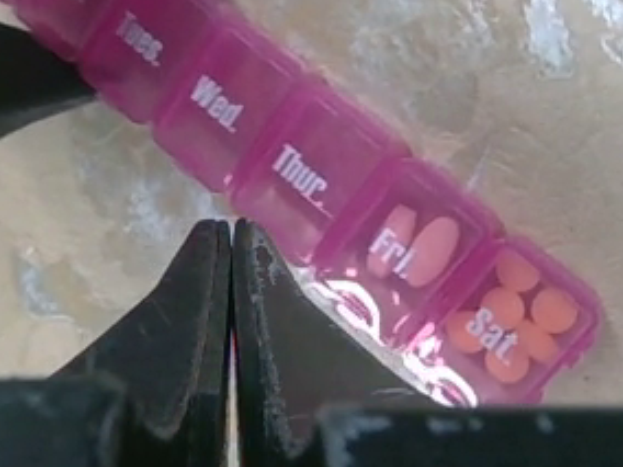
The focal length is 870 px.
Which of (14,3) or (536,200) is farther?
(14,3)

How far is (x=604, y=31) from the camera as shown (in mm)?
202

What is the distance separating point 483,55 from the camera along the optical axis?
212 mm

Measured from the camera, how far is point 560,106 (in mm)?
208

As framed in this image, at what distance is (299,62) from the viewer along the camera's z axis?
211mm

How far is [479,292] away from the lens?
0.665 ft

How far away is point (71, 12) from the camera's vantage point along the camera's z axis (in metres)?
0.226

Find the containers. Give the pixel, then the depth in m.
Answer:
(277, 174), 0.211 m

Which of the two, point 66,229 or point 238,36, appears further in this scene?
point 66,229

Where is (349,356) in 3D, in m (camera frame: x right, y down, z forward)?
(0.004, 0.012, 0.091)

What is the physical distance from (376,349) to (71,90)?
0.102 metres

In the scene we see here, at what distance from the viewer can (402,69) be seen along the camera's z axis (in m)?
0.220

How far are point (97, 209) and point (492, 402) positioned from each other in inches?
4.92

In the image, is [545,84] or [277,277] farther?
[545,84]

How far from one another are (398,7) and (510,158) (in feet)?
0.155

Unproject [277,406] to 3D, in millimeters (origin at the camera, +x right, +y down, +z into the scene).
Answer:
(-3, 15, 75)

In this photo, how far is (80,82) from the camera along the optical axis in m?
0.228
